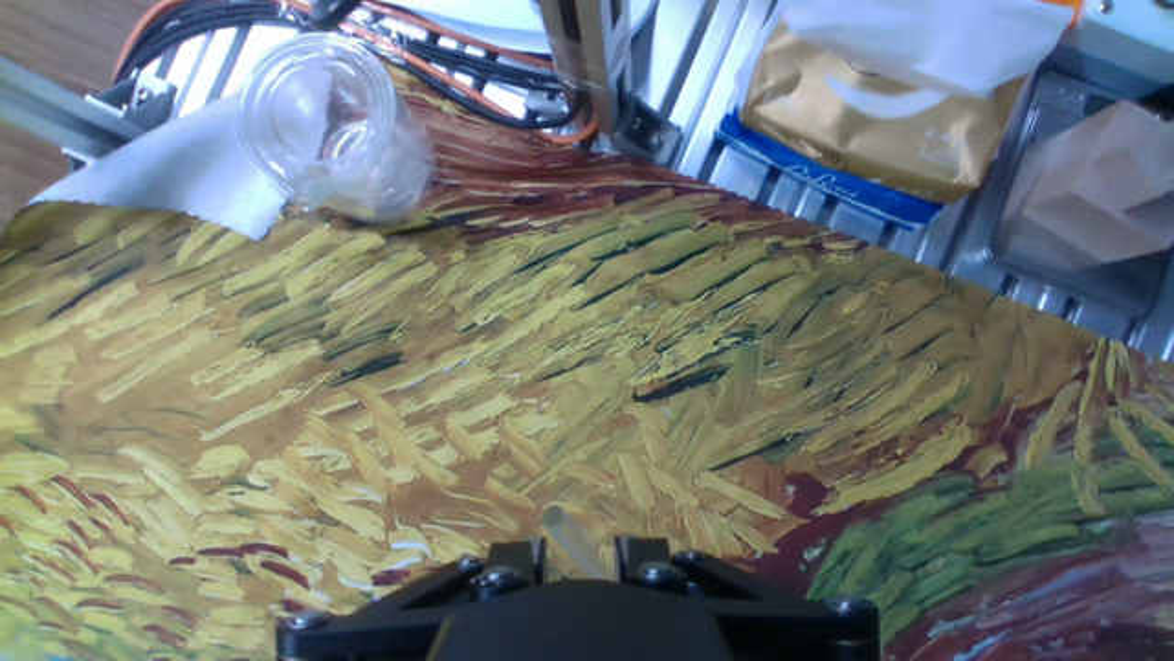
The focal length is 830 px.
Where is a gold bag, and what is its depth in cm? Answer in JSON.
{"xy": [923, 153], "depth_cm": 44.2}
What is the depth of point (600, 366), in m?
0.519
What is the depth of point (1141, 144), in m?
0.406
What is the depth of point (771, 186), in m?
0.523
